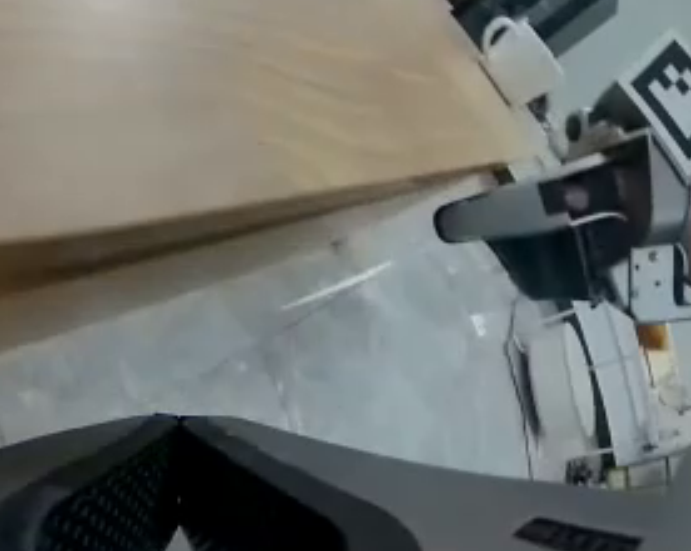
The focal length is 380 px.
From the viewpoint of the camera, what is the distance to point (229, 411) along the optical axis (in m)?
0.558

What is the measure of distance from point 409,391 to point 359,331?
22.0 cm

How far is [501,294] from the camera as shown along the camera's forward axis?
5.740 ft

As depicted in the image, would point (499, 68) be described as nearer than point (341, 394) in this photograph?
Yes

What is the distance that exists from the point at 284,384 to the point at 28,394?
1.376 feet

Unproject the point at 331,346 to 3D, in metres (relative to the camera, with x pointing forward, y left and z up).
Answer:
(0.796, 0.025, -0.145)

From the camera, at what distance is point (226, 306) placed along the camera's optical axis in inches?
24.11

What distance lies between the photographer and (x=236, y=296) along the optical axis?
0.638 m

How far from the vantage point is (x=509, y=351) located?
1576mm

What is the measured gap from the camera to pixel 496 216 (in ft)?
0.761

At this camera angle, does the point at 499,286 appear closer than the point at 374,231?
No

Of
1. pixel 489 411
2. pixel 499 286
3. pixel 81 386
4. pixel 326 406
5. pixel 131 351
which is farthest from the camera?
pixel 499 286

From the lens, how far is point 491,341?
4.823ft

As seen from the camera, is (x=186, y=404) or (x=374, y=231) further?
(x=374, y=231)

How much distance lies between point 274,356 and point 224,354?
0.107 meters

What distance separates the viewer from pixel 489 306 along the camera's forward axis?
156.5cm

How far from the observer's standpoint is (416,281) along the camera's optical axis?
3.884ft

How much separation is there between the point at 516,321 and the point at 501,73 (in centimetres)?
139.8

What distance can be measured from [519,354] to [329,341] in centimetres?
114.1

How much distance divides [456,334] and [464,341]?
0.153 feet

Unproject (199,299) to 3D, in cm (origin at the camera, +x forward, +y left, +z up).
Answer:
(57.4, 22.8, -4.3)

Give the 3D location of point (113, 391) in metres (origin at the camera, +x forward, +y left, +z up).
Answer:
(0.423, 0.287, -0.166)

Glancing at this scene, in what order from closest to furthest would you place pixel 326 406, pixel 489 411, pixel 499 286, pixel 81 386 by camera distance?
1. pixel 81 386
2. pixel 326 406
3. pixel 489 411
4. pixel 499 286
